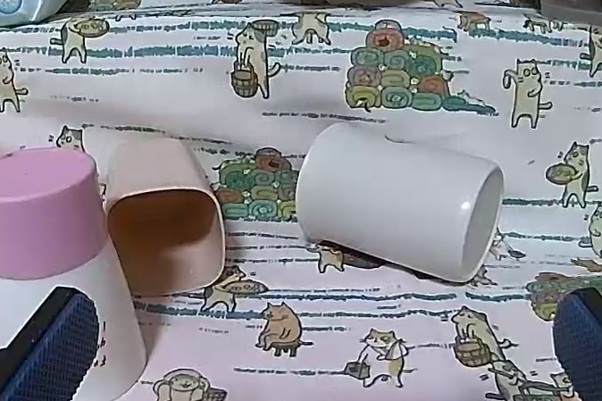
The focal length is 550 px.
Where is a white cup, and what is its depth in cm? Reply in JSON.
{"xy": [439, 221], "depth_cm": 30.2}
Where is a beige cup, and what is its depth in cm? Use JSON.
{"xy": [166, 224], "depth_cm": 35.4}
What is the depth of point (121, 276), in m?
0.234
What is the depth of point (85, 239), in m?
0.207
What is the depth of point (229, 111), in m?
0.380
